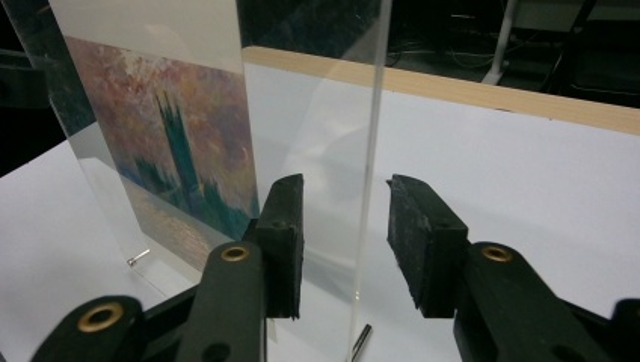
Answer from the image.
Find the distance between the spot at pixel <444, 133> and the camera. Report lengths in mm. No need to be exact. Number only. 401
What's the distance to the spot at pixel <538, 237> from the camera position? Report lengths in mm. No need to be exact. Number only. 287
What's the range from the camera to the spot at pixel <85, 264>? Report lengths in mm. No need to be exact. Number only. 331
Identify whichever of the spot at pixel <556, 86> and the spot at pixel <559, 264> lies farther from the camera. spot at pixel <556, 86>
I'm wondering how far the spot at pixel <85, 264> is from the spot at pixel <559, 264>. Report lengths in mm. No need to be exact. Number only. 440
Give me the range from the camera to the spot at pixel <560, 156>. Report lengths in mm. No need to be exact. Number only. 346
